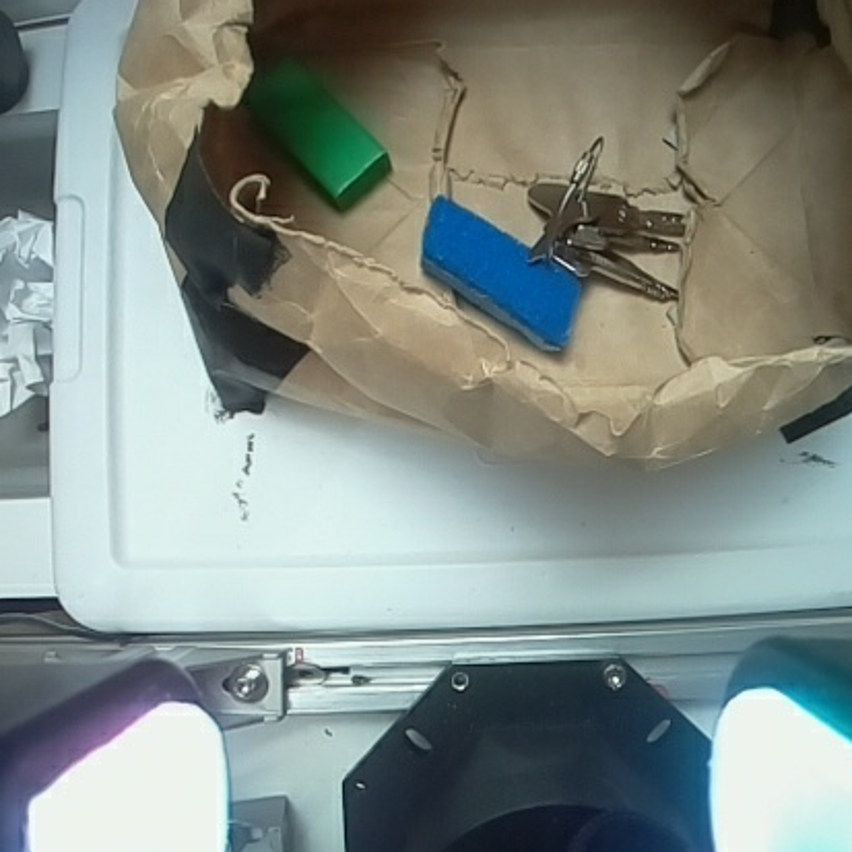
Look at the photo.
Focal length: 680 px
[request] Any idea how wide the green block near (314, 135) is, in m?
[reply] I'd estimate 0.030 m.
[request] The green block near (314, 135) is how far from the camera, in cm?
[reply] Looks like 27.7 cm.
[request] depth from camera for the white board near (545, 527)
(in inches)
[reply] Looks like 11.1 in.
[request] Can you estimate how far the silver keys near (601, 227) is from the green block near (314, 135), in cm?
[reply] Best guess: 12.5 cm.
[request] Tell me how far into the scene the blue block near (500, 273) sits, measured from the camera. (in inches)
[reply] It's roughly 10.5 in from the lens.
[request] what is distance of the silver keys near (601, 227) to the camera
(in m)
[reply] Looks like 0.283 m.
